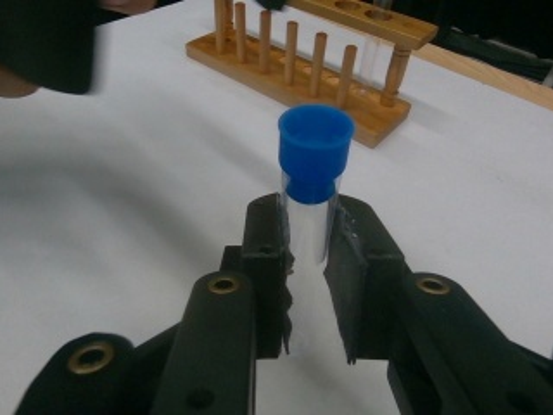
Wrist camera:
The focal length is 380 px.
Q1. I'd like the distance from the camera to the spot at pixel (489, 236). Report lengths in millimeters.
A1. 267 mm

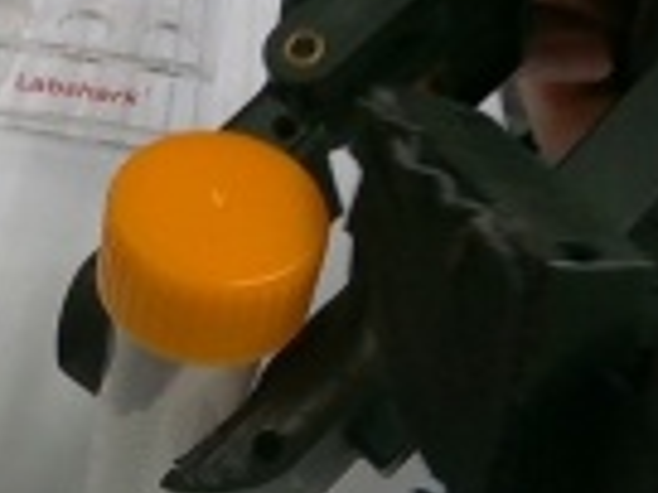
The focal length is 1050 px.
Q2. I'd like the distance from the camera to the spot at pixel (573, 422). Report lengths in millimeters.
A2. 81 mm

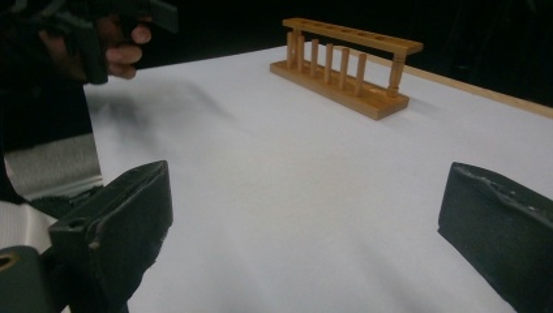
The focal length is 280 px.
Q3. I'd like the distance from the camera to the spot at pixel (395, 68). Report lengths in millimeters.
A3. 362 mm

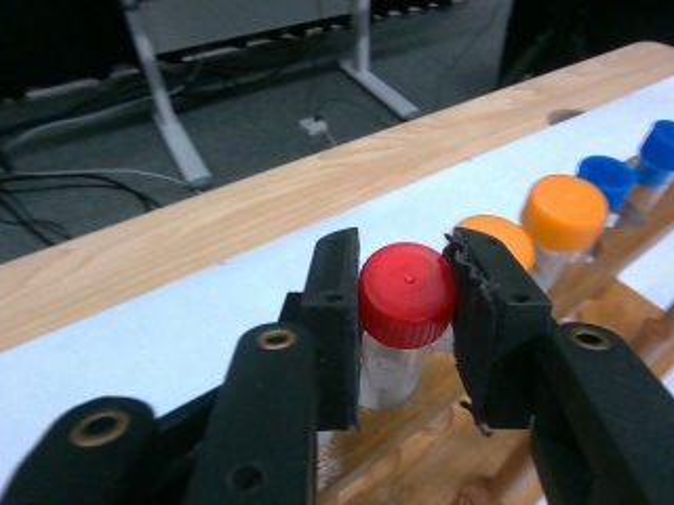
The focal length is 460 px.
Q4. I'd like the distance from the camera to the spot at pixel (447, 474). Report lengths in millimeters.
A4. 175 mm

